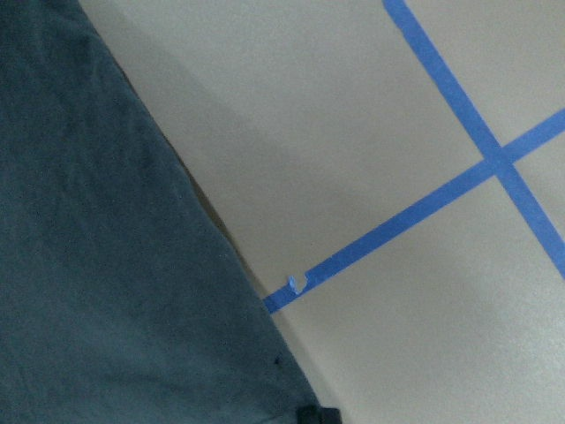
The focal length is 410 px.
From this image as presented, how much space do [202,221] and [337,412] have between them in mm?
114

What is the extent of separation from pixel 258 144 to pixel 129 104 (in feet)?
0.247

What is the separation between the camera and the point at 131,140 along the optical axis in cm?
22.6

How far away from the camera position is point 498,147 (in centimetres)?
21.2

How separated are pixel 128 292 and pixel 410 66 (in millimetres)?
193

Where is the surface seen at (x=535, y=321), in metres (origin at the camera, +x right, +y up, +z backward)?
(0.134, -0.059, -0.216)

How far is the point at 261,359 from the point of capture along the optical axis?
0.201 m

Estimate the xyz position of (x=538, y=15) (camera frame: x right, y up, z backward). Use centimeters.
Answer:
(12.9, 9.9, -20.6)

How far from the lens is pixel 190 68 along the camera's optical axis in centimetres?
23.0

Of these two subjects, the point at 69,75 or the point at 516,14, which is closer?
the point at 516,14

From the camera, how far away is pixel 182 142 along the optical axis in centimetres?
23.4

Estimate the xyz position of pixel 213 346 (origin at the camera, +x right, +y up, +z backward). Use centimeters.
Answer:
(-3.6, -7.0, -20.9)

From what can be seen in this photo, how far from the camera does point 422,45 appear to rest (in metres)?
0.214

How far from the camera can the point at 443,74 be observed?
21.3 centimetres

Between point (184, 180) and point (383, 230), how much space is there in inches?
4.40

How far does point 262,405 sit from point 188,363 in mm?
45

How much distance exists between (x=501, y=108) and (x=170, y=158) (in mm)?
177

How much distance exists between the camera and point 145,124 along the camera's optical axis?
0.745 ft

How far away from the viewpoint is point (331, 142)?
22.3 cm
